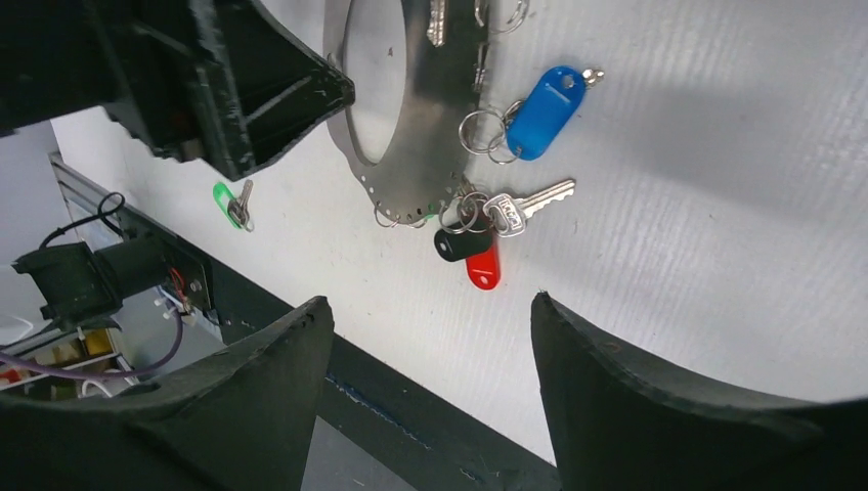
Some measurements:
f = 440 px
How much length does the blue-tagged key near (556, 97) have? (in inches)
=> ~1.8 in
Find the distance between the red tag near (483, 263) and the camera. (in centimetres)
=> ~26.0 cm
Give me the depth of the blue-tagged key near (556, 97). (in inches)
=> ~7.8 in
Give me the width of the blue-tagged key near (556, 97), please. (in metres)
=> ~0.021 m
